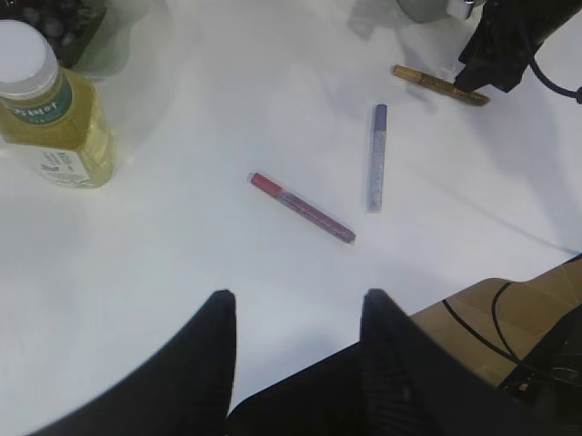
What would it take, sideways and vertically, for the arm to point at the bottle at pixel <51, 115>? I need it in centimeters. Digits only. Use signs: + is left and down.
+15.9, -2.1
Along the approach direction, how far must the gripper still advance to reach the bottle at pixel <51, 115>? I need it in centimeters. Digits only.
19.0
